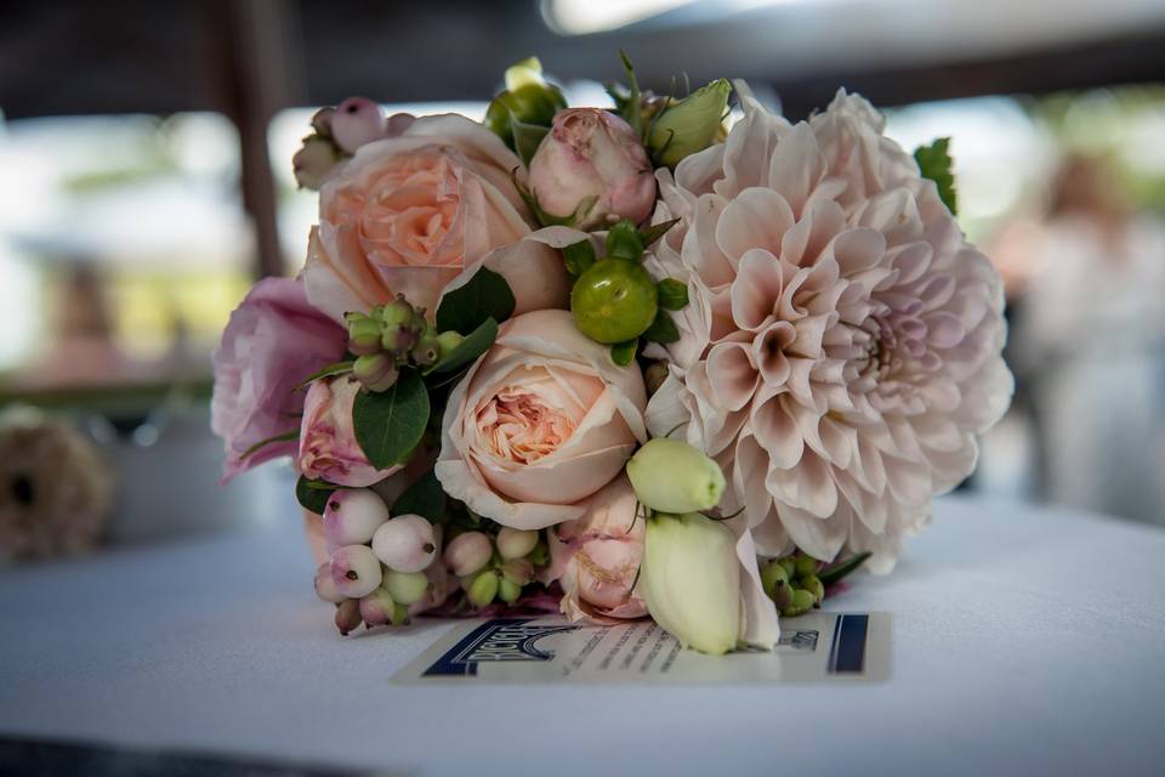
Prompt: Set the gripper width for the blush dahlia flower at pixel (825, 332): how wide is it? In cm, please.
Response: 10.9 cm

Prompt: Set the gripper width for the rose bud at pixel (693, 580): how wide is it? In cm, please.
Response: 2.2 cm

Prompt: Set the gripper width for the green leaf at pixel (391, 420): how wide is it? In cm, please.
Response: 1.7 cm

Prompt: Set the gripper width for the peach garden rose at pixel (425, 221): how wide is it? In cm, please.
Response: 5.2 cm

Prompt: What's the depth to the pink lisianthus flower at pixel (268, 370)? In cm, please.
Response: 37.8 cm

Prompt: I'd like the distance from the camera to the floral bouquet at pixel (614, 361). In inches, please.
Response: 14.0 in

